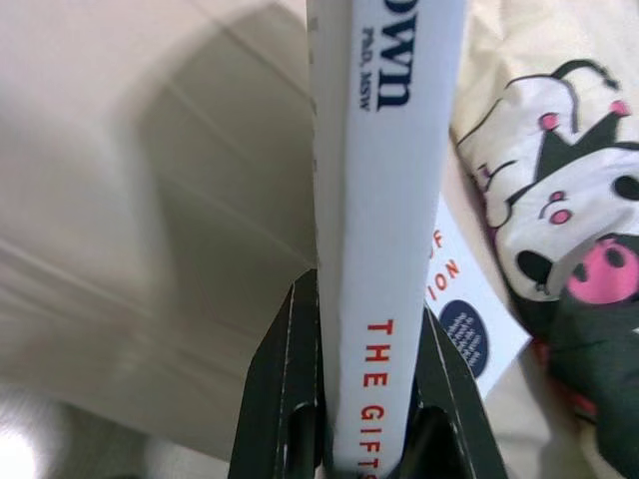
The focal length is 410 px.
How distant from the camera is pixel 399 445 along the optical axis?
0.065m

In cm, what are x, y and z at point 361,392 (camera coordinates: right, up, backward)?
(0.6, -2.3, -6.1)

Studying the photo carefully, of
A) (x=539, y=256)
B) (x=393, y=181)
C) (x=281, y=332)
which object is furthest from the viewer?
(x=539, y=256)

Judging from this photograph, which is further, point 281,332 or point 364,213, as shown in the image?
point 281,332

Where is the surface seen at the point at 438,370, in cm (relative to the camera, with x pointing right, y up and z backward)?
(2.0, -2.3, -7.1)

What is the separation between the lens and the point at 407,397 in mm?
61

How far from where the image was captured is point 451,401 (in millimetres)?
66

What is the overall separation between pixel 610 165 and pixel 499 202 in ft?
0.221

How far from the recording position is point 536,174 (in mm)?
262

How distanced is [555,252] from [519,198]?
0.135ft

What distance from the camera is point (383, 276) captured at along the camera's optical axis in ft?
0.182

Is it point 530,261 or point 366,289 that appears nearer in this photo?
point 366,289

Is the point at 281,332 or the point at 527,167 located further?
the point at 527,167

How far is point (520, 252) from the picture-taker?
10.03 inches

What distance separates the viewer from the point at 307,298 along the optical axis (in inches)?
3.12

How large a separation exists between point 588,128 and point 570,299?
0.374 feet

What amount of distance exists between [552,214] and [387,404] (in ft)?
0.781

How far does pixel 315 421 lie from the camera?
6.5cm

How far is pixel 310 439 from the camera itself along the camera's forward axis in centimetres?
6.5

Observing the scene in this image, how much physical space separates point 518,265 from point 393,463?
0.721 feet

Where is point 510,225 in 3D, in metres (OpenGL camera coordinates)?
(0.121, 0.008, -0.261)

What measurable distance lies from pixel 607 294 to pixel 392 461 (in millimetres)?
216

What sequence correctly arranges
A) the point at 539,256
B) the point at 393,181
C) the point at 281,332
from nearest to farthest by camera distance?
the point at 393,181 < the point at 281,332 < the point at 539,256
